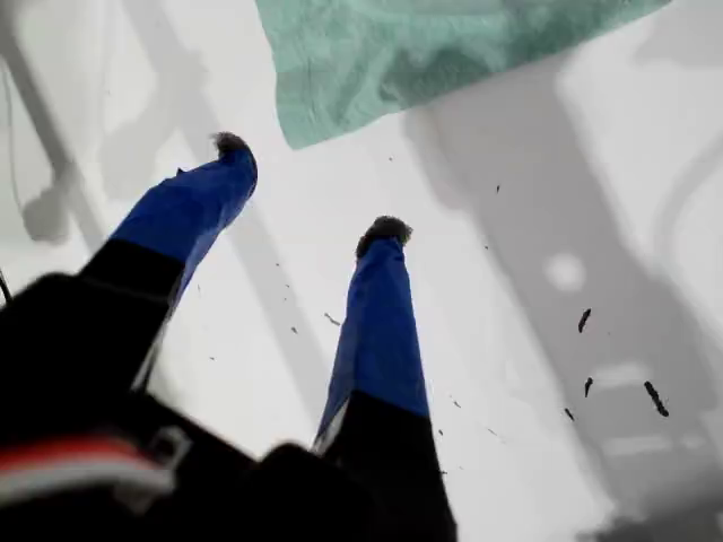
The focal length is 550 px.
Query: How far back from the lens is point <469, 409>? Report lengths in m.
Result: roughly 0.298 m
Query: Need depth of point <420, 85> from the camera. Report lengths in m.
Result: roughly 0.252 m
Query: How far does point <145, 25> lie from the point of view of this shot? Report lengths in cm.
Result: roughly 32.6 cm
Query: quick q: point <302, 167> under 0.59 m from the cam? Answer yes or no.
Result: yes
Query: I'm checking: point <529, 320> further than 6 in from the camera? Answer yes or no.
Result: yes
